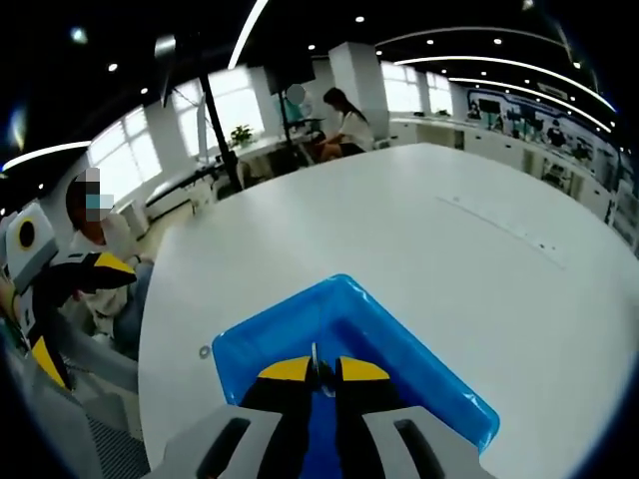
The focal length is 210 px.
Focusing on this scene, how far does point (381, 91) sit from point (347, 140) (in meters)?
2.57

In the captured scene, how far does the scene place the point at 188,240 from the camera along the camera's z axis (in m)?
0.41

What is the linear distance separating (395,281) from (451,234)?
0.14 meters

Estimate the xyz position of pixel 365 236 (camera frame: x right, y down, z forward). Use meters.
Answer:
(0.064, -0.029, 0.303)

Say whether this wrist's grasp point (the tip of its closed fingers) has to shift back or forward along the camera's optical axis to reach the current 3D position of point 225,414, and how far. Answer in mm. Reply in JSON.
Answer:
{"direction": "back", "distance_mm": 79}

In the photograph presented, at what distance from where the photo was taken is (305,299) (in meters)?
0.16

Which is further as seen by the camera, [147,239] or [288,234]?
[147,239]

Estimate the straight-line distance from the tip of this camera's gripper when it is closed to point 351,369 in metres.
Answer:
0.04

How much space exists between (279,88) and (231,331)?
186.2 cm

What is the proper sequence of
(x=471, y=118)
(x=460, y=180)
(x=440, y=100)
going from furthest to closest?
1. (x=440, y=100)
2. (x=471, y=118)
3. (x=460, y=180)

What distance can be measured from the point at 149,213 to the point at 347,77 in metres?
4.63

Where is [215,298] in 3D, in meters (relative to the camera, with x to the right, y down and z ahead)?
(-0.141, 0.057, 0.248)

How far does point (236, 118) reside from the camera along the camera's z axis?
10.514 feet

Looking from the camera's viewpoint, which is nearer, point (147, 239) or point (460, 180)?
point (460, 180)

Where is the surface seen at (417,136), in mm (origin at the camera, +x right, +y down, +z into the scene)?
(1324, -1660, 2366)

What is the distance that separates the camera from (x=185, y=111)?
261.7 cm

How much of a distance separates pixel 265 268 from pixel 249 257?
46 millimetres

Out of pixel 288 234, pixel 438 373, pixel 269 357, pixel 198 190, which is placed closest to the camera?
pixel 438 373

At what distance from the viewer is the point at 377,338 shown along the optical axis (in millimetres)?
147

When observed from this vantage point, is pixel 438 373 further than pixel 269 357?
No

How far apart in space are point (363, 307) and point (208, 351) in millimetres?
169

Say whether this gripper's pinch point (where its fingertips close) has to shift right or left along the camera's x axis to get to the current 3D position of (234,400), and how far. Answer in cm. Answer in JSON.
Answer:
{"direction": "left", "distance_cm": 5.8}

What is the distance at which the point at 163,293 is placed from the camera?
27.3 centimetres

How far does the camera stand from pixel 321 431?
11.4 centimetres

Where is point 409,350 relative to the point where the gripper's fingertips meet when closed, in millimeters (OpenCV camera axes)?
(51, -2, -11)

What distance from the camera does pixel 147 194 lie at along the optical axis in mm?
2949

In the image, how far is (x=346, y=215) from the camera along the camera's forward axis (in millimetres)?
363
